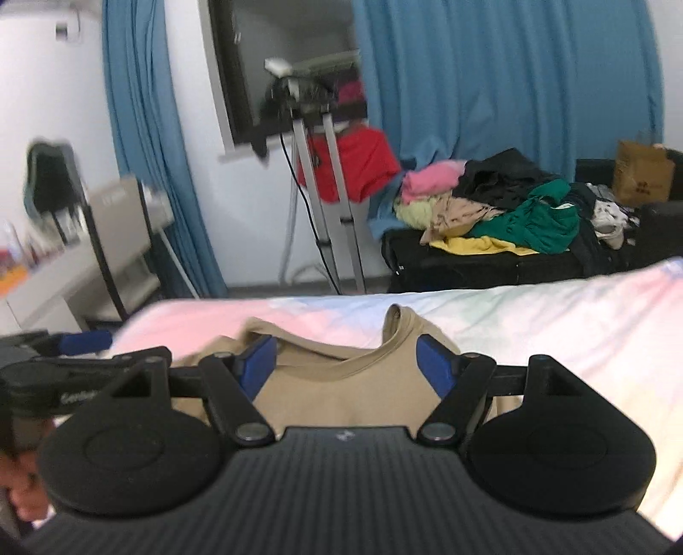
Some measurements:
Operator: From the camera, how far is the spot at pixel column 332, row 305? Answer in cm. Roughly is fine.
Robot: Around 50 cm
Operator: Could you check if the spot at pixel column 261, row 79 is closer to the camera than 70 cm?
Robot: No
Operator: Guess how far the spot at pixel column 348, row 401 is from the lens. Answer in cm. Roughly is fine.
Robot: Around 32 cm
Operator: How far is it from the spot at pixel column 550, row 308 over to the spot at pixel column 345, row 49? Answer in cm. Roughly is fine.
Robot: Around 150 cm
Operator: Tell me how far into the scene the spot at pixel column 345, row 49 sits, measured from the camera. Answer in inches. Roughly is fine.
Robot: Around 52 in
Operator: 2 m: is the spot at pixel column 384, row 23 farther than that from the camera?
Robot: No
